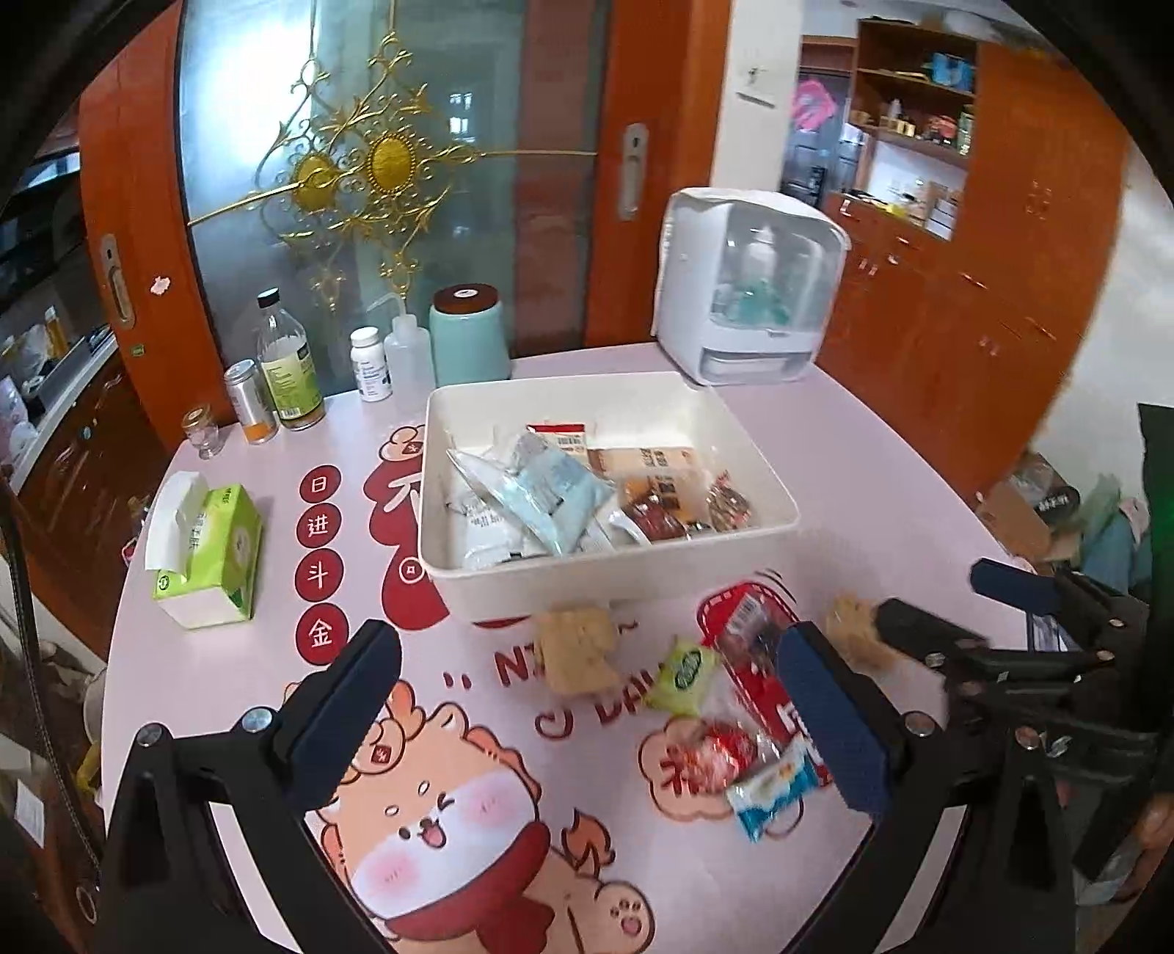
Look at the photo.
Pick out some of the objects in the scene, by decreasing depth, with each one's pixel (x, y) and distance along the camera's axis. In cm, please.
1. clear bottle: [757, 304]; 59.6 cm
2. white bottle sterilizer: [748, 280]; 57.0 cm
3. clear bottle: [370, 366]; 54.8 cm
4. white plastic bin: [664, 409]; 54.8 cm
5. teal canister: [467, 328]; 53.6 cm
6. clear bottle: [408, 348]; 51.7 cm
7. small glass jar: [202, 431]; 46.6 cm
8. clear bottle: [285, 358]; 46.2 cm
9. silver can: [246, 388]; 46.2 cm
10. red candy packet: [764, 694]; 33.5 cm
11. beige biscuit: [571, 647]; 33.2 cm
12. green snack packet: [681, 685]; 32.7 cm
13. green tissue box: [218, 587]; 29.6 cm
14. red candy packet: [722, 753]; 27.2 cm
15. blue snack packet: [757, 800]; 25.2 cm

